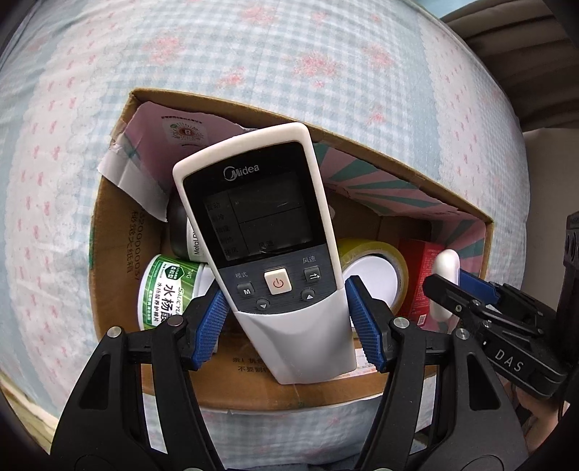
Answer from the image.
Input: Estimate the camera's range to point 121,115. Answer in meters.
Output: About 0.077 meters.
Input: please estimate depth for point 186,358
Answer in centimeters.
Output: Depth: 6.4 centimeters.
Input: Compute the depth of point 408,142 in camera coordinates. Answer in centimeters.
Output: Somewhere near 23.5 centimeters.
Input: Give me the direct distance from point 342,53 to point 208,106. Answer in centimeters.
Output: ~21.6 centimeters
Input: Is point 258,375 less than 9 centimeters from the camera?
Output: no
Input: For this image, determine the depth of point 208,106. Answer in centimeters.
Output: Depth: 9.3 centimeters.
